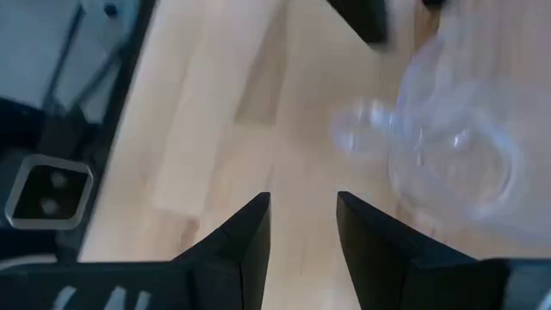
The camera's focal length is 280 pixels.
- need distance the point at [236, 165] to the point at [279, 26]
Give it in cm. Answer in a sentence.
- Taking depth into account, the point at [236, 165] and the point at [279, 26] are 10.8 centimetres apart.
- Give a pixel on the cup, and its distance along the optical axis in cm.
- [455, 151], 15.4 centimetres
- What's the camera's distance to the point at [299, 243] in cm? Answer in a sentence.
- The photo places the point at [299, 243] at a depth of 16.7 centimetres.
